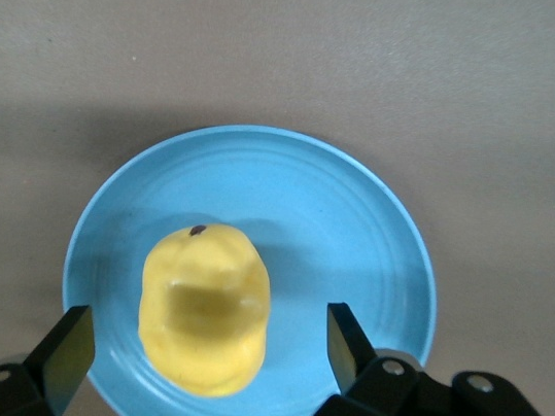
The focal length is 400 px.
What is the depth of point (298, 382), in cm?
23.1
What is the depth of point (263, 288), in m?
0.19
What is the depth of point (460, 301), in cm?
22.4
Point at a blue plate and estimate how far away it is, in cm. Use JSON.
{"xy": [336, 240], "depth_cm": 21.5}
